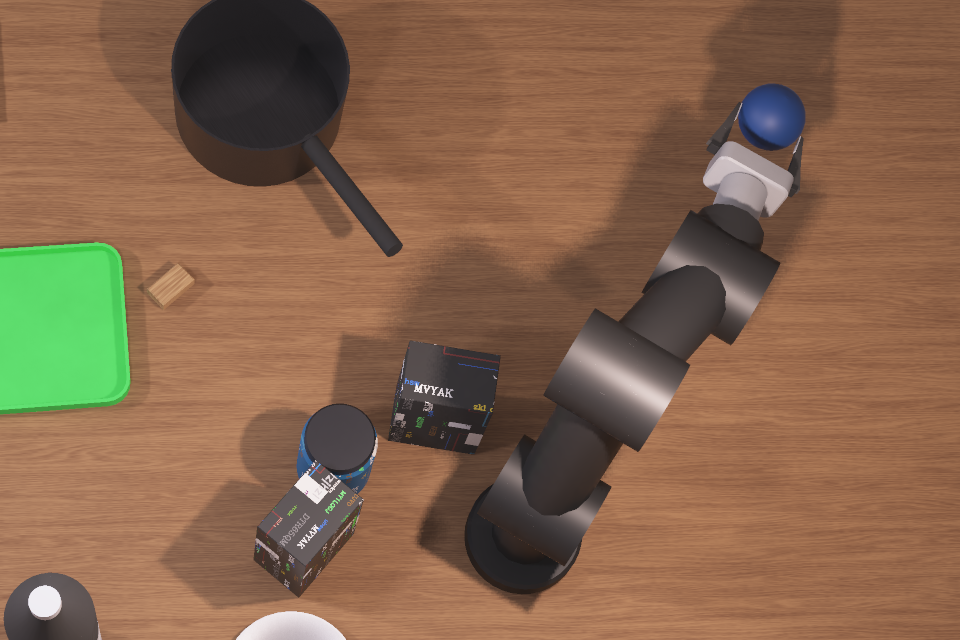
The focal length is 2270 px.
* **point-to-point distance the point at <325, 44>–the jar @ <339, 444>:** 0.50 metres
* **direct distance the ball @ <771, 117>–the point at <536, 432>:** 0.45 metres
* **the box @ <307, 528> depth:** 2.34 metres
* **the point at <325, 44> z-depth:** 2.62 metres
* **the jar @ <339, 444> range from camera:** 2.40 metres
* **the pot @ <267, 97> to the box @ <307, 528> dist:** 0.58 metres
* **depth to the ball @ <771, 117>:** 2.42 metres
